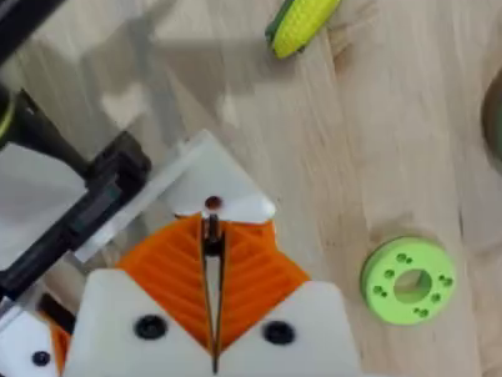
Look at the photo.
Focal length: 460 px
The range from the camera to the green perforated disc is 45.6 cm.
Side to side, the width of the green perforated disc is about 9.2 cm.
